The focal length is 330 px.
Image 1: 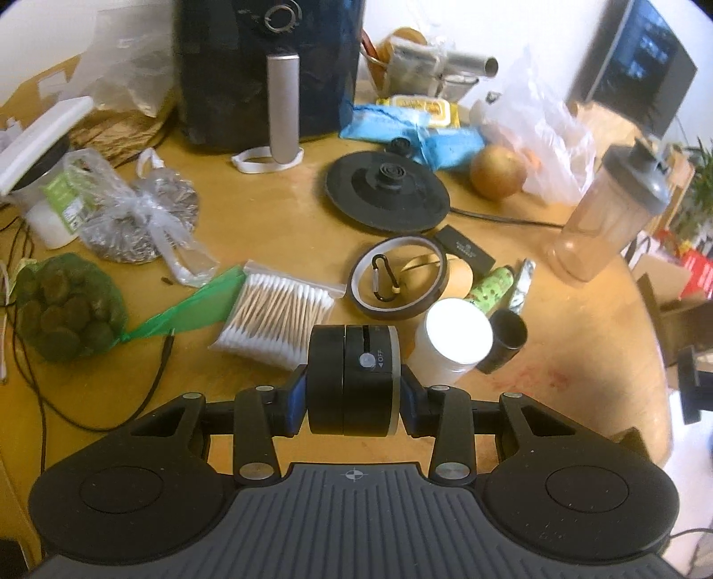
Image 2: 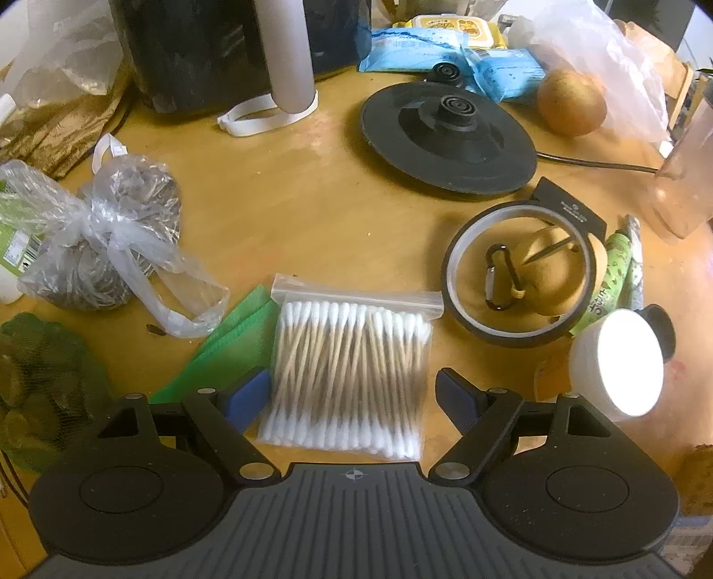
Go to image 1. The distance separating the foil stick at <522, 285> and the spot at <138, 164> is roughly 0.470 m.
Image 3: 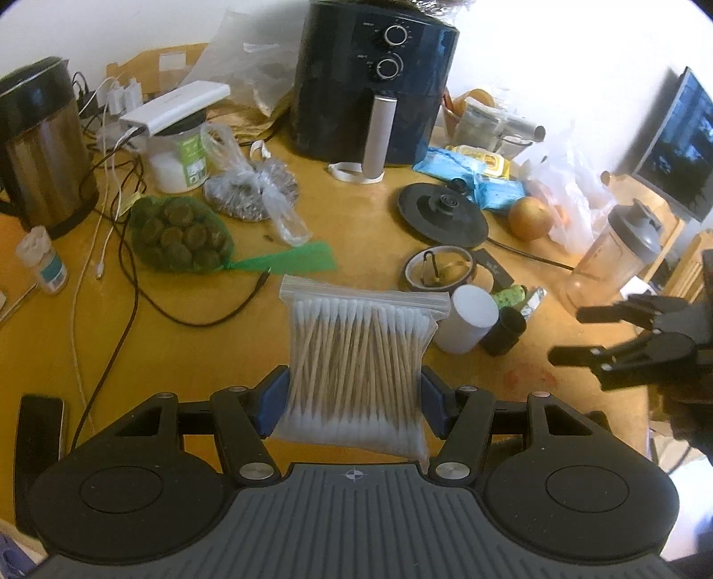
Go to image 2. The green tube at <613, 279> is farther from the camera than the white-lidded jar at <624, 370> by 0.062 m.
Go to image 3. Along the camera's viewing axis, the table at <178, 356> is 0.267 m out.
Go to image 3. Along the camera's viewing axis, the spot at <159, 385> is 0.246 m out.
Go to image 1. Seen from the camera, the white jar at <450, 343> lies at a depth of 0.197 m.
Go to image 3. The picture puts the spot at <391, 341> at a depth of 0.130 m.
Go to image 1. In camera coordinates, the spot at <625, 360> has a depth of 0.273 m.
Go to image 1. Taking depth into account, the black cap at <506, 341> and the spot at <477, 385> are 0.043 m apart.
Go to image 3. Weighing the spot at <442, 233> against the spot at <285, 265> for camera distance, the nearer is the spot at <285, 265>.
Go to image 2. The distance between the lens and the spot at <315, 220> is 0.194 m.
